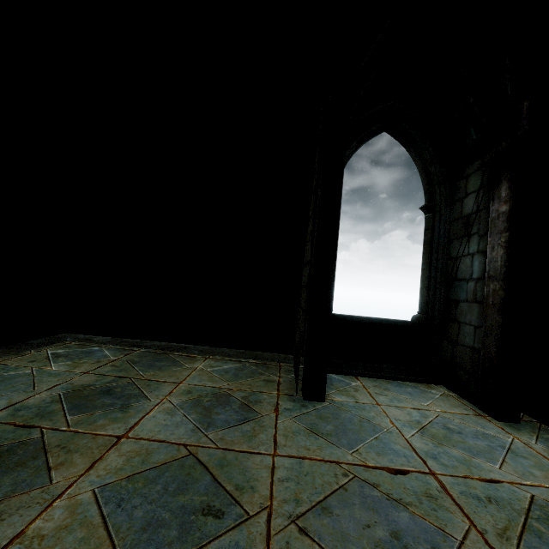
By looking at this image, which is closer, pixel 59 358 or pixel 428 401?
pixel 428 401

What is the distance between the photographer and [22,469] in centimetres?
174

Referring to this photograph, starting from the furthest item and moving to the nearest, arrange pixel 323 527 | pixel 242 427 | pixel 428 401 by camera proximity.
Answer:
pixel 428 401, pixel 242 427, pixel 323 527

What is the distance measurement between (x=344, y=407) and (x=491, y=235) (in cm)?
282

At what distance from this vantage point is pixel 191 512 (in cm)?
154

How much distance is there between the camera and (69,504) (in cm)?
152

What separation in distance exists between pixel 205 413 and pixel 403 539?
1.83 metres

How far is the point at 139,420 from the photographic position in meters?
2.44

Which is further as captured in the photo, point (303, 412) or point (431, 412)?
point (431, 412)

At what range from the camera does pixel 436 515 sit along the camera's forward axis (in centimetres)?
167

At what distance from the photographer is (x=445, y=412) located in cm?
325

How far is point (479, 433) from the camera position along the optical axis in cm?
279

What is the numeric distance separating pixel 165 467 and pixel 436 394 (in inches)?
142

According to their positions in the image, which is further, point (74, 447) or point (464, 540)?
point (74, 447)

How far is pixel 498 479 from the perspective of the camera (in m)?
2.08

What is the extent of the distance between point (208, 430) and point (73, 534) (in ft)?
3.68

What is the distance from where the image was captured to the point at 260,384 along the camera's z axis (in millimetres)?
3584

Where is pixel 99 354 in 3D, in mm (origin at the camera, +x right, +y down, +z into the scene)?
(-2699, 1234, 4223)

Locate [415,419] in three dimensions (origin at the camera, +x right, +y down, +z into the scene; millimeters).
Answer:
(1526, 1573, 2969)

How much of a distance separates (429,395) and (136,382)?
150 inches

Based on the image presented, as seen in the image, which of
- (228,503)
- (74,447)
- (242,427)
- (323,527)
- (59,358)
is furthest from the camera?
(59,358)

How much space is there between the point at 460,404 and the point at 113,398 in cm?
413

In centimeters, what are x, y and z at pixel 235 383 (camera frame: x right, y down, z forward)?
(-50, 141, 354)
